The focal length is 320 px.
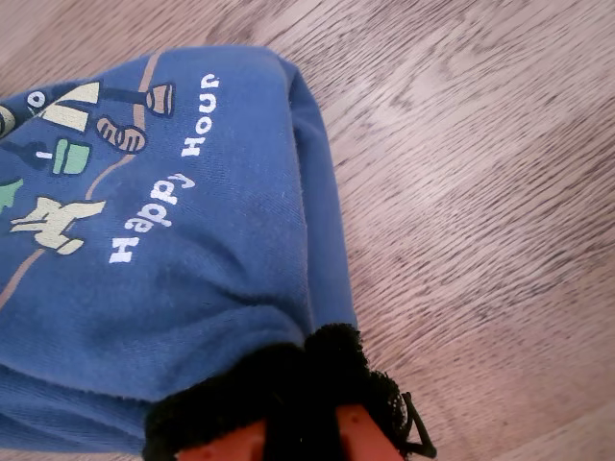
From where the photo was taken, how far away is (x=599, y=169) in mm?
172

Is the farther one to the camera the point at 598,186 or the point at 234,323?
the point at 598,186

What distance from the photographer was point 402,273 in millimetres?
196

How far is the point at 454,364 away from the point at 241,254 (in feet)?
0.570

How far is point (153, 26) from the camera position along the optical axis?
168mm

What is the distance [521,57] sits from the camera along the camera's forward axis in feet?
0.530

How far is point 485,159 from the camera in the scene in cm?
17.6

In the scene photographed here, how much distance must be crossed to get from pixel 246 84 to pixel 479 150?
0.127 metres

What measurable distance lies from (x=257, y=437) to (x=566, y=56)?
21.8cm

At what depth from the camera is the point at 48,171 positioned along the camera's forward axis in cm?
17.2

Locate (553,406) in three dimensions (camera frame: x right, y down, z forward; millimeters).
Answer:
(184, 119, 216)

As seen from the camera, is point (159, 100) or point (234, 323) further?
point (159, 100)

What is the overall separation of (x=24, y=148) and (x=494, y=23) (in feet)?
0.822

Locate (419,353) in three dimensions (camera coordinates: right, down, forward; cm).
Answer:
(8.9, 7.9, 21.0)

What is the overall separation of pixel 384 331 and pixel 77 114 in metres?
0.219

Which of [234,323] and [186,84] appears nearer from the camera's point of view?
[234,323]

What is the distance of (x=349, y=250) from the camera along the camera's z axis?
195 millimetres

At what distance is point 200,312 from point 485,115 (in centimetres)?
17.0

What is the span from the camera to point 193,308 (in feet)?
0.360

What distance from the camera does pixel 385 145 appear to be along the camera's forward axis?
0.581 feet

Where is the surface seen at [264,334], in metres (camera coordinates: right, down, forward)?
(-0.005, 0.032, 0.100)
